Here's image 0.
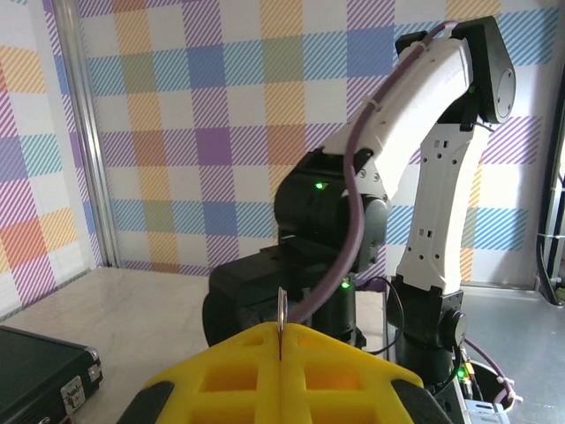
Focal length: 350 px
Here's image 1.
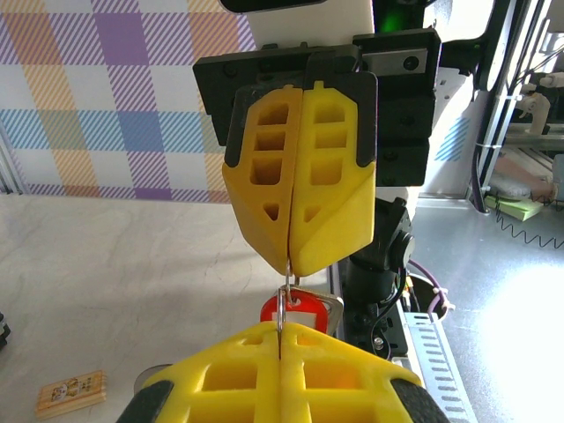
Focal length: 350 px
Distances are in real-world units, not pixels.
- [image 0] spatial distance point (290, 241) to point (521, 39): 62 centimeters.
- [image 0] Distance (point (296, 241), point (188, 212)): 65 centimeters.
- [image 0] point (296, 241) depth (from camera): 28 centimeters.
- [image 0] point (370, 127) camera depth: 28 centimeters.
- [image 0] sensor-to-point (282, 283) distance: 23 centimeters.
